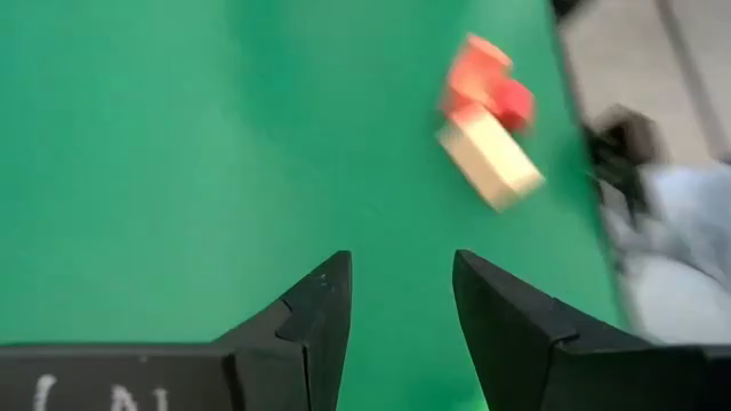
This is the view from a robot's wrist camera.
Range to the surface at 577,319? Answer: 2.5 inches
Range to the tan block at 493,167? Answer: 9.8 inches
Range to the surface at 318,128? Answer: 10.2 inches
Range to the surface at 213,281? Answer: 8.1 inches
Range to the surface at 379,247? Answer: 9.4 inches
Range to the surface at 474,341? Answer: 3.5 inches
